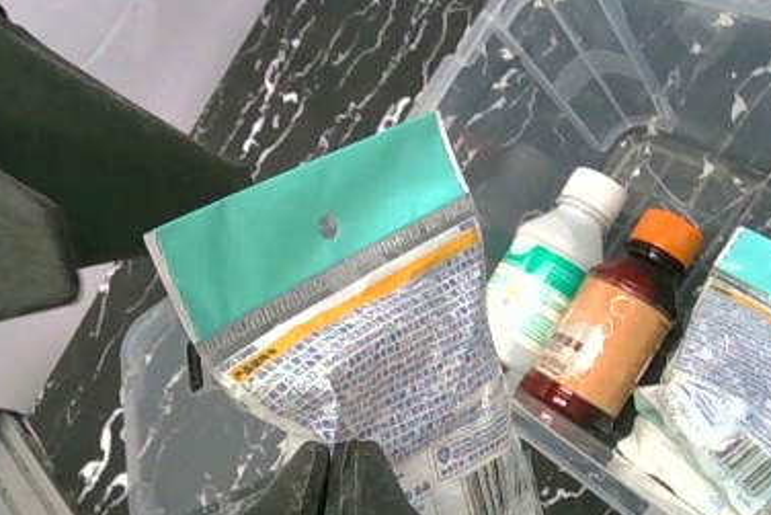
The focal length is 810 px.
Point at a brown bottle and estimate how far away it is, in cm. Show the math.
Pixel: (614, 327)
Edge pixels: (561, 413), (679, 218)
Apparent span = sqrt((679 - 561)**2 + (413 - 218)**2) = 228 px
True span ~ 9.9 cm
Depth = focal length * true span / apparent span = 810 * 9.9 / 228 = 35.2 cm
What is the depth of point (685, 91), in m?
0.348
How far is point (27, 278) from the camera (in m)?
0.097
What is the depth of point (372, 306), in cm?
15.6
